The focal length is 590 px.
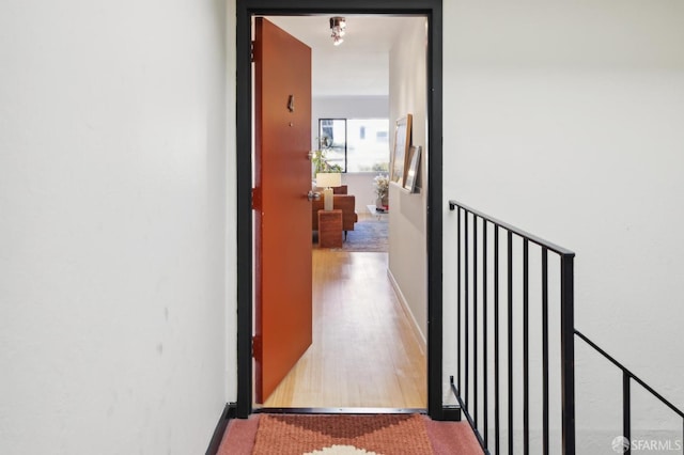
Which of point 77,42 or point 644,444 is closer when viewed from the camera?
point 77,42

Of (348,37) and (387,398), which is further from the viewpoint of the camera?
(348,37)

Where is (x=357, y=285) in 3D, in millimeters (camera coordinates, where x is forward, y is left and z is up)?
(5508, -144, -542)

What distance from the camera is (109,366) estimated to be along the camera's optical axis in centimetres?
121

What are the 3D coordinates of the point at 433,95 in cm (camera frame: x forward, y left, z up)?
(256, -40, 57)

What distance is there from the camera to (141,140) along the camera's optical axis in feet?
4.56

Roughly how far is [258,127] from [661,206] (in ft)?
6.08

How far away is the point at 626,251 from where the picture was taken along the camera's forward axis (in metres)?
2.65

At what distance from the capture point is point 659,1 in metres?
2.56

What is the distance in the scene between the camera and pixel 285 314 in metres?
3.12

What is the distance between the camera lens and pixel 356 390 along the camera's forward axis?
298 cm

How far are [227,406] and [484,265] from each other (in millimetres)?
1297

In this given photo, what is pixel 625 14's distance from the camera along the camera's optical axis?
257cm

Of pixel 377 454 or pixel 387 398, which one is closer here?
pixel 377 454

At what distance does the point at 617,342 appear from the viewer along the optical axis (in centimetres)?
266

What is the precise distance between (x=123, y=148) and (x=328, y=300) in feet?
12.3

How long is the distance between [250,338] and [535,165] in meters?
1.49

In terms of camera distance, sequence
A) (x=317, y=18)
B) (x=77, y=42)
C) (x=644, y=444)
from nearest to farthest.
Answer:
(x=77, y=42)
(x=644, y=444)
(x=317, y=18)

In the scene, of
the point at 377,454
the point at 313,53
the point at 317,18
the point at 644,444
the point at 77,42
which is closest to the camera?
the point at 77,42

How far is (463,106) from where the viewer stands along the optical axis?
102 inches

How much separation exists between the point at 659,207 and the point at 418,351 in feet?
5.29

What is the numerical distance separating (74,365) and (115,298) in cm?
21

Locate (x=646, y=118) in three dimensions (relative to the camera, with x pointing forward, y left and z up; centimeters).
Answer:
(261, -134, 48)
